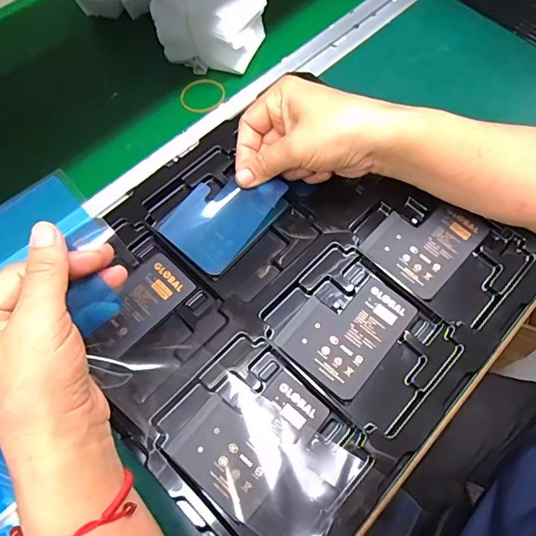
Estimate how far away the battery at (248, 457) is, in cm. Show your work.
Opposite edges: (206, 400), (310, 490)
Actual size ≈ 9.0 cm
Size in the image = √((310 - 206)² + (490 - 400)²) = 138 px
Focal length ≈ 450 px
Depth = focal length · actual size / size in the image = 450 · 9.0 / 138 = 29.3 cm
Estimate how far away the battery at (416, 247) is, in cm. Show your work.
Opposite edges: (467, 213), (402, 287)
Actual size ≈ 7.8 cm
Size in the image = √((467 - 402)² + (287 - 213)²) = 98 px
Depth = focal length · actual size / size in the image = 450 · 7.8 / 98 = 35.8 cm
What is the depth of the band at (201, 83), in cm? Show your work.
Opposite edges: (179, 96), (225, 96)
Actual size ≈ 4.8 cm
Size in the image = 225 - 179 = 46 px
Depth = focal length · actual size / size in the image = 450 · 4.8 / 46 = 47.0 cm
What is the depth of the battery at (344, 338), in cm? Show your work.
Opposite edges: (382, 282), (308, 373)
Actual size ≈ 8.5 cm
Size in the image = √((382 - 308)² + (373 - 282)²) = 117 px
Depth = focal length · actual size / size in the image = 450 · 8.5 / 117 = 32.7 cm
